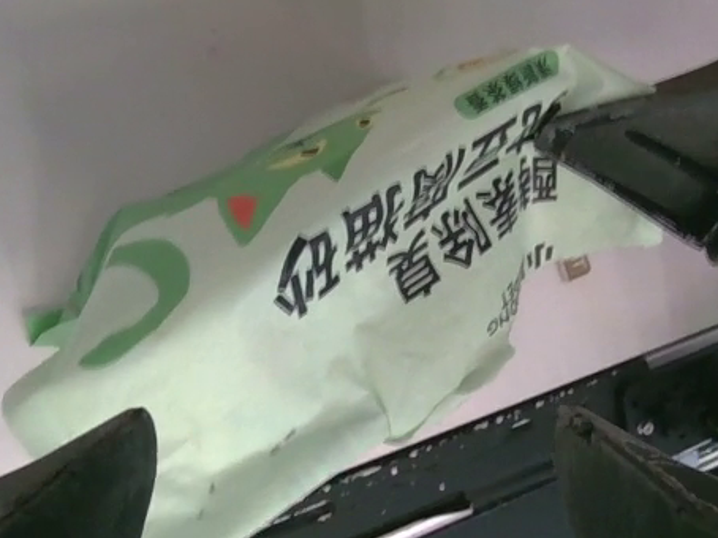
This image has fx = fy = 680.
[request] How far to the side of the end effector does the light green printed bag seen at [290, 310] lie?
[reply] Left 0.022 m
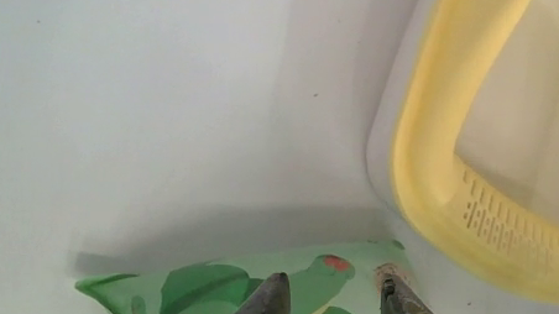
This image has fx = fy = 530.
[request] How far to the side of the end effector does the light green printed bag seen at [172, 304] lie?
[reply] Left 0.107 m
